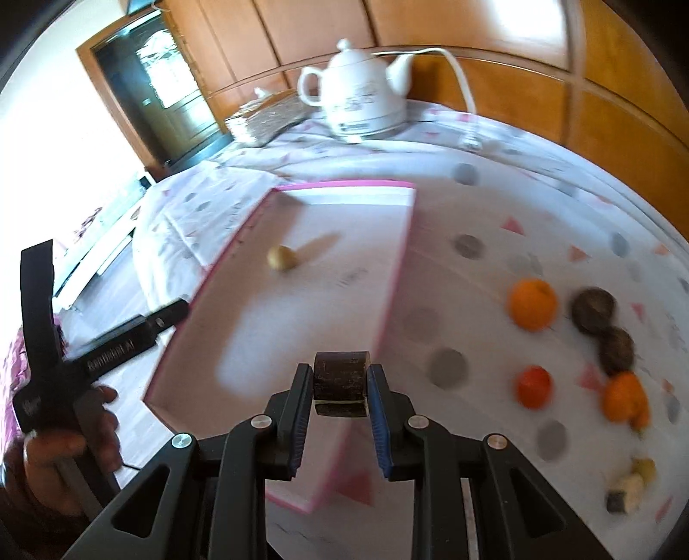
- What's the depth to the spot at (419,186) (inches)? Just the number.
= 11.3
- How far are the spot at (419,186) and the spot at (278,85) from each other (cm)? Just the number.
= 71.7
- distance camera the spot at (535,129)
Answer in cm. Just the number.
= 27.0
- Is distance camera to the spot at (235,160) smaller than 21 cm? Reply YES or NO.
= NO
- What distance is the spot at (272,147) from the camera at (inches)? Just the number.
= 19.4
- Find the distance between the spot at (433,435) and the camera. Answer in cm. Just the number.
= 6.9
